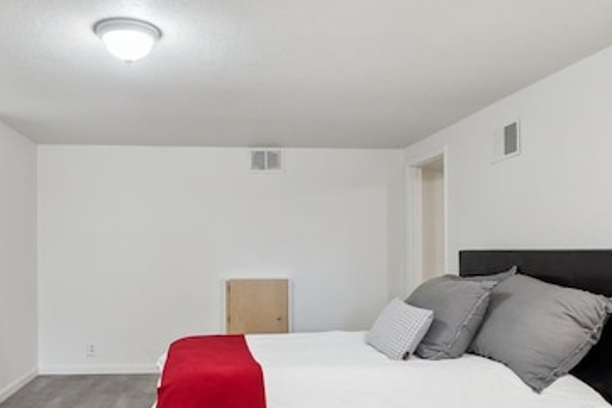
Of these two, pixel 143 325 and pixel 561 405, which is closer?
pixel 561 405

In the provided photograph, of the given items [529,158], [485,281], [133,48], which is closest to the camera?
[133,48]

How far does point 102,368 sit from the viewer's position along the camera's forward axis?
440 centimetres

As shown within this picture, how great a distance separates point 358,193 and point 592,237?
2.65m

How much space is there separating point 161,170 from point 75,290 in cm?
153

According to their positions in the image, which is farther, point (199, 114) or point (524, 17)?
point (199, 114)

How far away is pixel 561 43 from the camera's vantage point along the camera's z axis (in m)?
2.69

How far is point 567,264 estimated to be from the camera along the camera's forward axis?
9.09 ft

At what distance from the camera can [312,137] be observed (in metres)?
4.67

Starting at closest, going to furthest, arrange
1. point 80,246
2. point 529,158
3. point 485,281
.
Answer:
point 485,281
point 529,158
point 80,246

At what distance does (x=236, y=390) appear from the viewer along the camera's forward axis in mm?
1995

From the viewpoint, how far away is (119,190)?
4.66 meters

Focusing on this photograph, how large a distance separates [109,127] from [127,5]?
2.22m

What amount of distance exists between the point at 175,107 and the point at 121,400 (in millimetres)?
2441

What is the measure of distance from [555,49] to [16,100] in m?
3.41

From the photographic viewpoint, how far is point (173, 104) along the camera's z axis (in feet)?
11.1

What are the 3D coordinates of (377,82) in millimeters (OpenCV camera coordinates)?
(422, -757, 3140)

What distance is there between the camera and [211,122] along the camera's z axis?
395cm

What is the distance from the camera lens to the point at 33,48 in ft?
7.71

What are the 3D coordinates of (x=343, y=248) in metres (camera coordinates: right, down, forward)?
(0.37, 0.49, 5.12)

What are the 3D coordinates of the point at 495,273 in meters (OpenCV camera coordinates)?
(1.25, 0.49, 3.33)

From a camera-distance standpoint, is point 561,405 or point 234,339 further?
point 234,339

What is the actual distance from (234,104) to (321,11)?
4.77 ft
